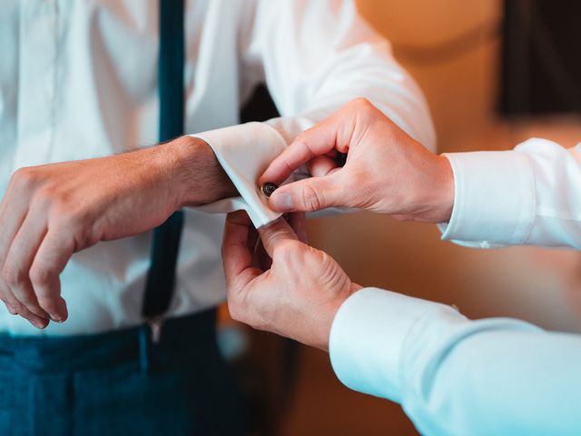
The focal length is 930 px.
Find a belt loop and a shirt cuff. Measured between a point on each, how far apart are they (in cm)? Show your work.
Belt loop: pixel (149, 341), depth ~ 91.8 cm
Shirt cuff: pixel (373, 340), depth ~ 71.6 cm
Gap in the image plane ~ 20.4 cm
Depth gap = 91.8 - 71.6 = 20.2 cm
Total distance = sqrt(gap in the image plane**2 + depth gap**2) = sqrt(20.4**2 + 20.2**2) = 28.7 cm
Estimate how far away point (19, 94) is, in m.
0.868
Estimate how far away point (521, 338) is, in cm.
67.6
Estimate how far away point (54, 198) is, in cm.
68.6
